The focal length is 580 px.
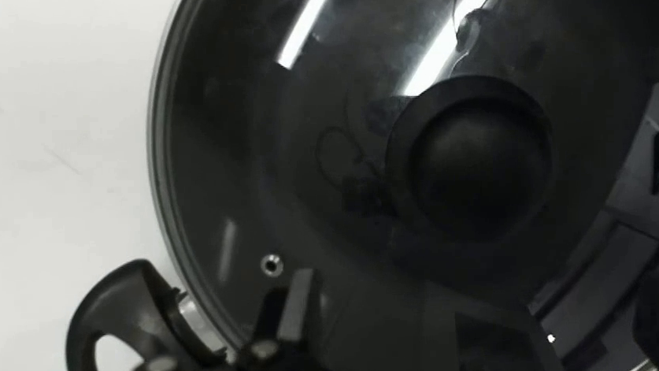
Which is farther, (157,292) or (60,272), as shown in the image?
(60,272)

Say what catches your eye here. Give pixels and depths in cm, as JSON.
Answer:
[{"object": "knob", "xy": [481, 165], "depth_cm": 17.6}]

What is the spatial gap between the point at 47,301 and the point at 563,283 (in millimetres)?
318

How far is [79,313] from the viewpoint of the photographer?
26.4cm

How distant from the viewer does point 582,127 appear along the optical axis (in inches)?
11.90

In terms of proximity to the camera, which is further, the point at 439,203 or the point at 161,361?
the point at 439,203

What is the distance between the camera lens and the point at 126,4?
1.154 ft

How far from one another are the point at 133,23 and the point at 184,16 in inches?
4.46

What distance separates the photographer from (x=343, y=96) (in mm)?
329

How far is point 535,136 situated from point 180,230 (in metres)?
0.16

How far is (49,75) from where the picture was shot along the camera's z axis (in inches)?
14.26

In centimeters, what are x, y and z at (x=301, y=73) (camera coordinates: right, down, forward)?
(-1.5, -6.1, 32.5)

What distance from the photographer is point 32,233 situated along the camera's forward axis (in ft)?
1.23

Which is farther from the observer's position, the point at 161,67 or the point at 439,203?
the point at 161,67

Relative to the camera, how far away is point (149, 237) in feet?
1.21

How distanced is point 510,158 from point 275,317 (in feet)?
0.29

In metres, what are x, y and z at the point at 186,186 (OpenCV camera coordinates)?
(-0.067, 0.001, 0.278)

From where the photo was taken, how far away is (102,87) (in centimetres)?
35.9
